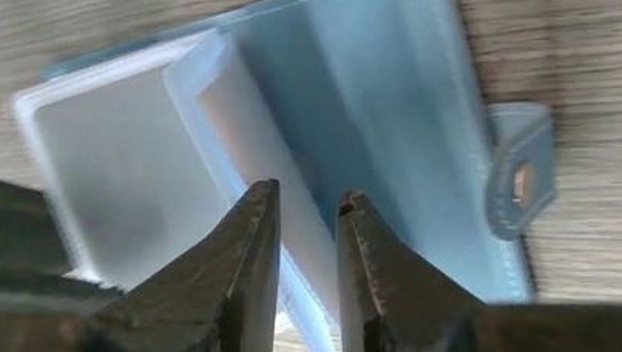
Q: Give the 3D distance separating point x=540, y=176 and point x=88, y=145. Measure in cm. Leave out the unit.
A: 13.4
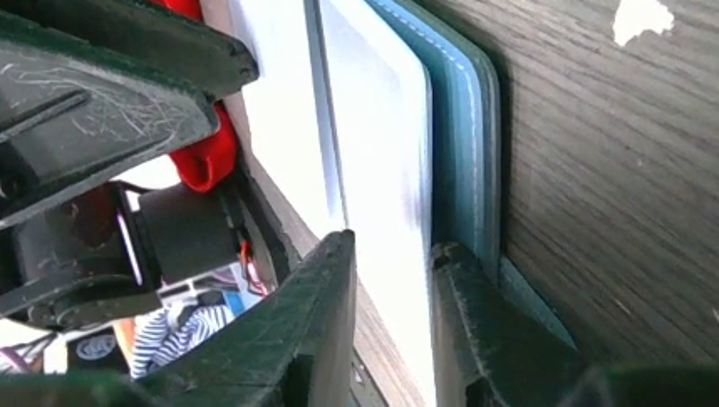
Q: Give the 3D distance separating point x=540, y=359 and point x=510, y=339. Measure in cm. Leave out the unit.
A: 0.7
